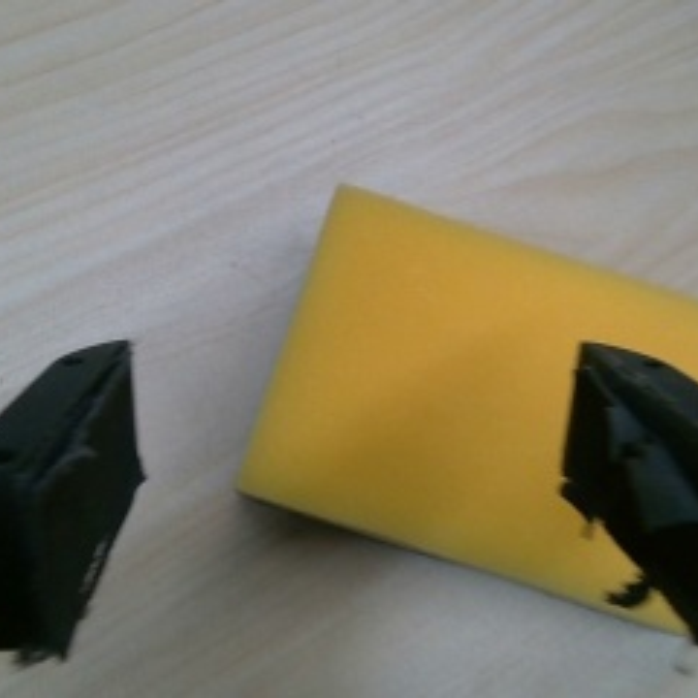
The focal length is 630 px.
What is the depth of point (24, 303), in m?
0.16
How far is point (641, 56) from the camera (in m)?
0.20
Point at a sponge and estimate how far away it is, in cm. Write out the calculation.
Position in the image: (408, 440)
Edge pixels: (483, 569), (582, 264)
Size in pixels = sqrt((582 - 483)**2 + (569 - 264)**2) = 321 px
Actual size ~ 6.9 cm
Depth = focal length * actual size / size in pixels = 630 * 6.9 / 321 = 13.5 cm
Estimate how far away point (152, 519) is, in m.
0.15
